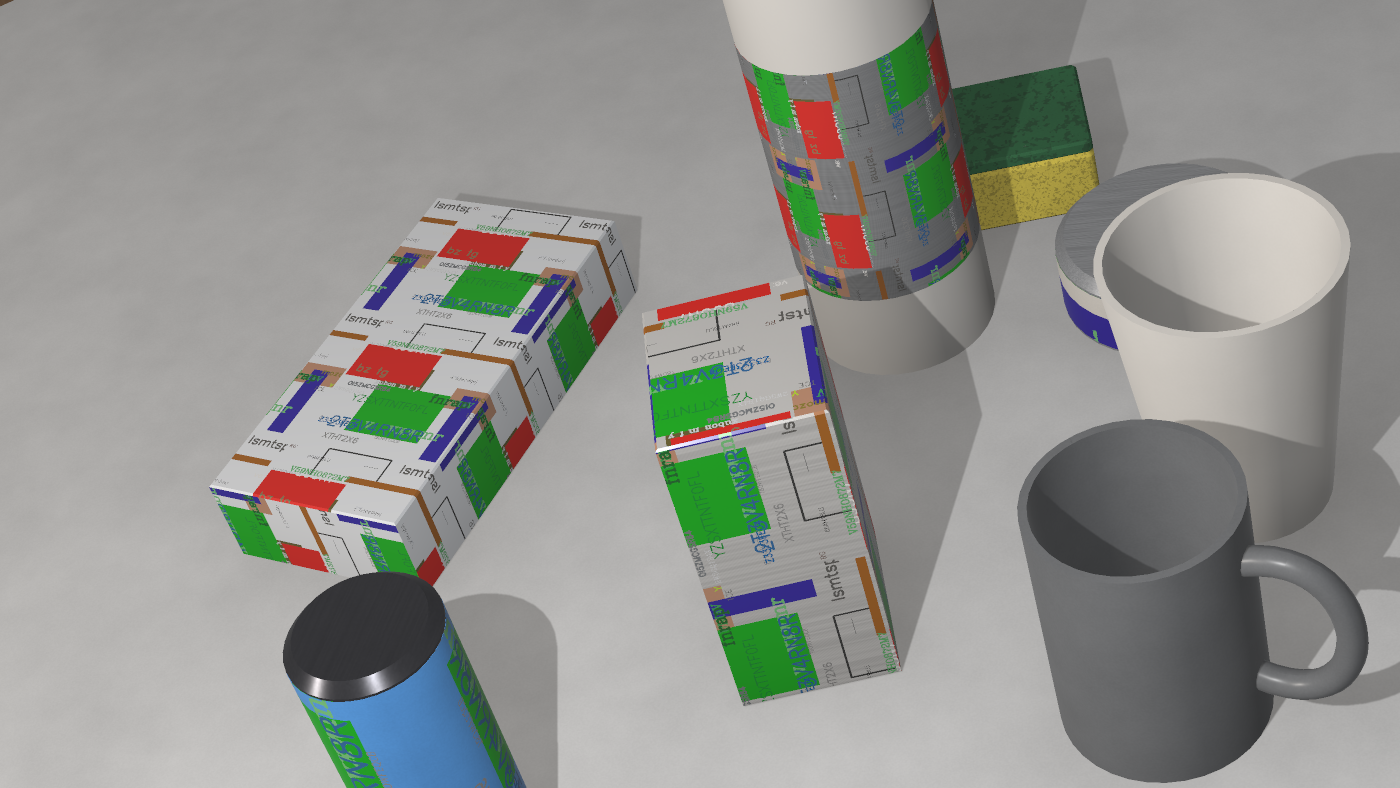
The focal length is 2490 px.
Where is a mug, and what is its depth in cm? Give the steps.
Location: (1177, 630)
Endpoints: (1065, 440), (1258, 738)
Size in the image = sqrt((1258 - 1065)**2 + (738 - 440)**2) = 355 px
True size ~ 11.9 cm
Distance from the camera = focal length * true size / size in the image = 2490 * 11.9 / 355 = 83.5 cm
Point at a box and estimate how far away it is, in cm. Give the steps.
Location: (427, 392)
Endpoints: (297, 565), (573, 216)
Size in the image = sqrt((573 - 297)**2 + (565 - 216)**2) = 445 px
True size ~ 19.1 cm
Distance from the camera = focal length * true size / size in the image = 2490 * 19.1 / 445 = 106.9 cm
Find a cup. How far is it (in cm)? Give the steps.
Location: (1235, 282)
Endpoints: (1118, 348), (1341, 364)
Size in the image = sqrt((1341 - 1118)**2 + (364 - 348)**2) = 224 px
True size ~ 7.6 cm
Distance from the camera = focal length * true size / size in the image = 2490 * 7.6 / 224 = 84.5 cm
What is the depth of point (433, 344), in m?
1.023
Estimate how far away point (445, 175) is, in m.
1.182
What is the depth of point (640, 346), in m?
1.055
